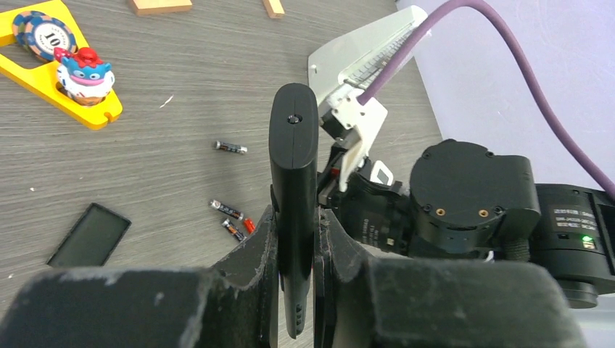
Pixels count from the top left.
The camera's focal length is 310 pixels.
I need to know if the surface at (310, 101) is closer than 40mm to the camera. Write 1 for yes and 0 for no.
0
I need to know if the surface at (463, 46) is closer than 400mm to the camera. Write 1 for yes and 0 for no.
0
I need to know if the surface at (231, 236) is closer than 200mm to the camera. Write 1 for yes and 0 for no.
0
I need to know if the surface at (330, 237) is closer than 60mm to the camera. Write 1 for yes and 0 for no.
0
